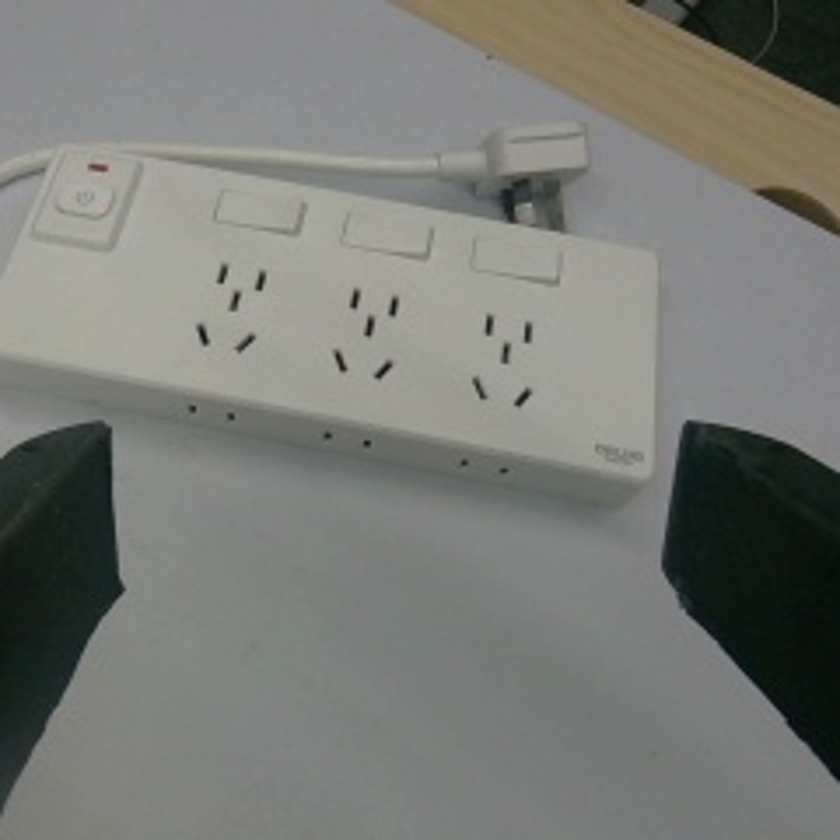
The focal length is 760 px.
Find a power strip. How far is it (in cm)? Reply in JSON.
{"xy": [309, 316], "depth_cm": 24.3}
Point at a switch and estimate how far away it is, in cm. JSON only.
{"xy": [274, 215], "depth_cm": 25.7}
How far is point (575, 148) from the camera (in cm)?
26.3
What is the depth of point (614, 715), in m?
0.22
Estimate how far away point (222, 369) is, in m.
0.23
